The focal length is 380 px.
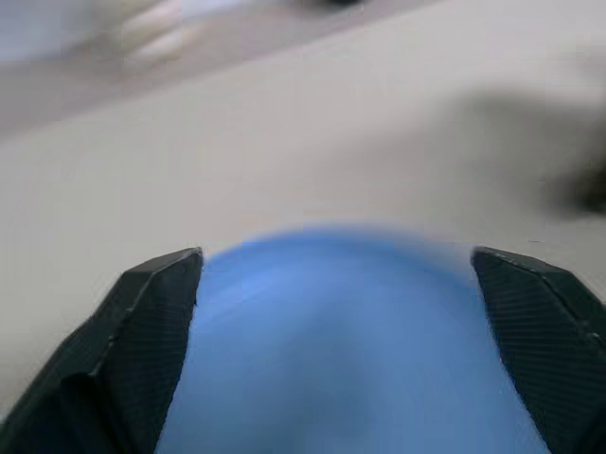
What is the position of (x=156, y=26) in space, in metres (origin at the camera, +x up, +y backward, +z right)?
(0.224, -0.409, -0.162)

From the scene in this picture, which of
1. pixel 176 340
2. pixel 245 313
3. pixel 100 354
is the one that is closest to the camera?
pixel 100 354

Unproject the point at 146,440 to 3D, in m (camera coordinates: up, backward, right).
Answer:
(-0.039, -0.066, -0.028)

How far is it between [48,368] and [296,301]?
0.13 meters

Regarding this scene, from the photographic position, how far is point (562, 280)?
0.07m

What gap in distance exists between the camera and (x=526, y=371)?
77mm

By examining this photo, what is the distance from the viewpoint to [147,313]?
0.226ft

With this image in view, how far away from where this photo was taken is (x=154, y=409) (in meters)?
0.07

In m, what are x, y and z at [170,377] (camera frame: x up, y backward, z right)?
(-0.031, -0.077, -0.027)

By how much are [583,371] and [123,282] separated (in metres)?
0.08

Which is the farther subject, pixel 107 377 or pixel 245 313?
pixel 245 313

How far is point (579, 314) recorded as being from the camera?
0.06m

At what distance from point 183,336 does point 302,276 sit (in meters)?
0.10

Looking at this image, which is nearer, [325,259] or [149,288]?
[149,288]

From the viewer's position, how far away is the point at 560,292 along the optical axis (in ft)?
0.22

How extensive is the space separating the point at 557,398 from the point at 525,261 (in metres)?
0.03

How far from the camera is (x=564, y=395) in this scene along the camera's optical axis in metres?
0.07

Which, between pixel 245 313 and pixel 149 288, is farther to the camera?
pixel 245 313

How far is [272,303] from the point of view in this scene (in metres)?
0.18

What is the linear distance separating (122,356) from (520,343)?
0.08 m

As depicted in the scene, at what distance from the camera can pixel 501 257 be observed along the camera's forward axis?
87 millimetres

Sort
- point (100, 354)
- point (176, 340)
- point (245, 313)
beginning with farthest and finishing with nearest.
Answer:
point (245, 313), point (176, 340), point (100, 354)
